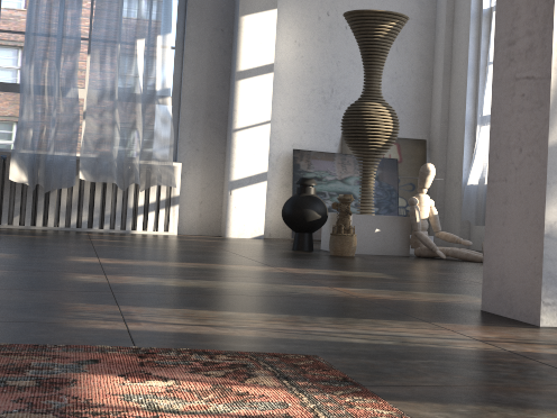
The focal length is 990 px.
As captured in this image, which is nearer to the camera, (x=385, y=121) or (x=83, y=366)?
(x=83, y=366)

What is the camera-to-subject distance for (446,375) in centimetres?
249

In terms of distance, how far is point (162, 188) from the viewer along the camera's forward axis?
12.0 metres

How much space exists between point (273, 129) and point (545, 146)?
8.94m

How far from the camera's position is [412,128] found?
42.4 ft

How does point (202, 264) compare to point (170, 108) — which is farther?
point (170, 108)

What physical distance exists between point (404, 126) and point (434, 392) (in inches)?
427

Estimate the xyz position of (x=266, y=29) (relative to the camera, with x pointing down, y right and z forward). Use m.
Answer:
(-2.19, -0.14, 12.15)

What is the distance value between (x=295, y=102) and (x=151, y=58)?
189cm

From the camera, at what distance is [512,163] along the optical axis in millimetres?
4015

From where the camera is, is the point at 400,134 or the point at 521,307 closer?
the point at 521,307

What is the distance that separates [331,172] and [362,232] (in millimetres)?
3406

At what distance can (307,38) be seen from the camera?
41.5ft

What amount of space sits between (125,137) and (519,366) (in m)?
9.34

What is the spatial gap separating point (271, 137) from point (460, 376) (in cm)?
1019

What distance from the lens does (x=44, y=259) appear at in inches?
252

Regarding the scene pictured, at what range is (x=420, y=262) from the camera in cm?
823

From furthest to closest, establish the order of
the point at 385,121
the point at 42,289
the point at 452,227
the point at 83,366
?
the point at 452,227
the point at 385,121
the point at 42,289
the point at 83,366

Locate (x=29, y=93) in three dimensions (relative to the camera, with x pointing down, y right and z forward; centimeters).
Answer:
(-132, -282, 1170)

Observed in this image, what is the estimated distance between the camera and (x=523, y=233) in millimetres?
3883

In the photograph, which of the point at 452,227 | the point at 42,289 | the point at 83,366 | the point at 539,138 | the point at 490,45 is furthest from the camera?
the point at 452,227

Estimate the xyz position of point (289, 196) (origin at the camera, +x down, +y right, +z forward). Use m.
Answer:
(-0.17, 0.14, 12.62)

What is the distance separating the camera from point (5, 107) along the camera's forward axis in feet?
39.1
